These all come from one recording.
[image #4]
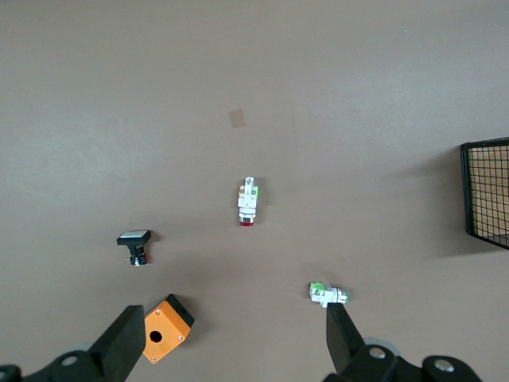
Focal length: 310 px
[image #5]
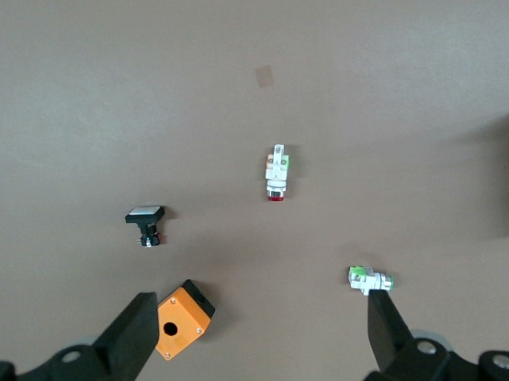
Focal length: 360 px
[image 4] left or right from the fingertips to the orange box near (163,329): left
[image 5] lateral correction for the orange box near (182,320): left
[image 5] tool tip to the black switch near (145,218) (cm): 42.2
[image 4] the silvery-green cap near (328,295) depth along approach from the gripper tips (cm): 34.5
